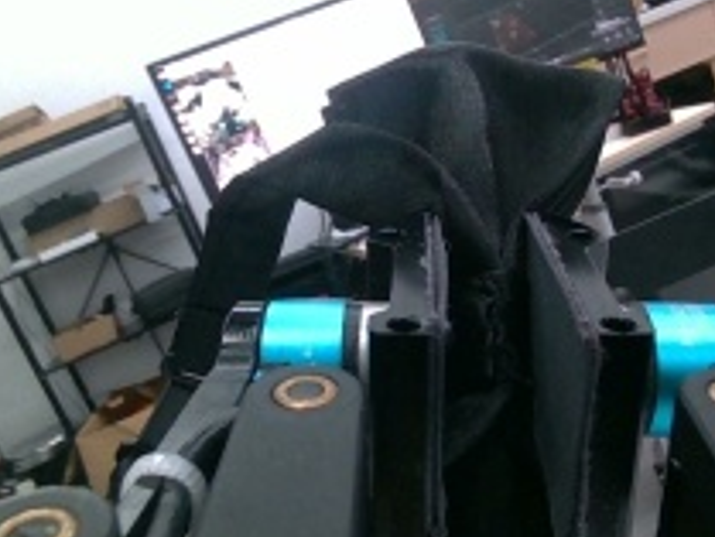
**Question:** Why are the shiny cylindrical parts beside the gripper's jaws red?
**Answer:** They're bright blue, not red.

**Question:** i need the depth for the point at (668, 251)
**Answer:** Roughly 10 inches from the viewpoint.

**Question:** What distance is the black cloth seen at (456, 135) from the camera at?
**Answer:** 4 inches.

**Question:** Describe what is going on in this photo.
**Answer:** A gripper with two black jaws is in the foreground, with dark fabric held between or just beyond the jaws. Behind it are a metal rack holding cardboard boxes, a bright screen and a cluttered work area.

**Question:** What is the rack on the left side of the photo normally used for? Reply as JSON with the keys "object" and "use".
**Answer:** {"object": "rack", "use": "storing and organizing items"}

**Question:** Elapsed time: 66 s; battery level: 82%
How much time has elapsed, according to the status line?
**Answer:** The elapsed time is 66 s.

